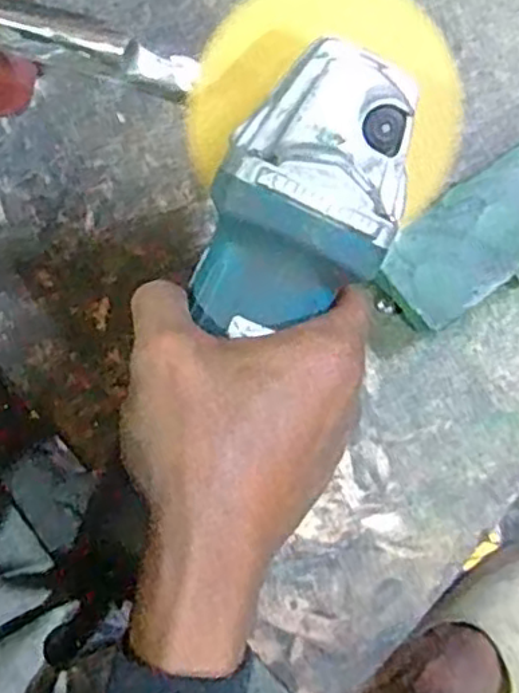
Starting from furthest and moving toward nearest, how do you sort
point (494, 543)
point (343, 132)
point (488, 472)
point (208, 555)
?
point (494, 543), point (488, 472), point (343, 132), point (208, 555)

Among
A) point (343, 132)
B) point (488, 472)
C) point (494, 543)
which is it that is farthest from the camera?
point (494, 543)

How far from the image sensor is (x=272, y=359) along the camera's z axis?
0.269 meters

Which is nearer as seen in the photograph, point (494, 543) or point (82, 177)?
point (82, 177)

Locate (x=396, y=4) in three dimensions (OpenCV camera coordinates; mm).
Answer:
(62, -157, 338)

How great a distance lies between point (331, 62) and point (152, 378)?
0.141m

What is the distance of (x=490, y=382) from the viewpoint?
0.457 meters

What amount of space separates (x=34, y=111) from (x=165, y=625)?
15.05 inches

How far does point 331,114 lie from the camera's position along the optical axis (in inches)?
11.19

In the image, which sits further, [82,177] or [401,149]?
[82,177]

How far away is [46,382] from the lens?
443 millimetres

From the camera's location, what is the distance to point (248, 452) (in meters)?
0.258

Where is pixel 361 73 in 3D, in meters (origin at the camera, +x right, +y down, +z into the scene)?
(0.039, -0.107, 0.290)

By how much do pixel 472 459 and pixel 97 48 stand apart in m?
0.299

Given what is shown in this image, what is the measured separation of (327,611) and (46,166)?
0.322 meters

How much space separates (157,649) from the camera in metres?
0.241

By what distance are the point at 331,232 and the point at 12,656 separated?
0.635 m

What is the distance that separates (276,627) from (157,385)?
0.678ft

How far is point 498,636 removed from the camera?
739mm

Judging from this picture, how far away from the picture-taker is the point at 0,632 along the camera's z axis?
2.503 feet

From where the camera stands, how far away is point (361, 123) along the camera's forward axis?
0.939 feet

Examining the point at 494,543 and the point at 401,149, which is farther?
the point at 494,543

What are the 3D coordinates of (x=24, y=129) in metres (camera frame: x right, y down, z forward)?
(-0.161, -0.149, 0.496)
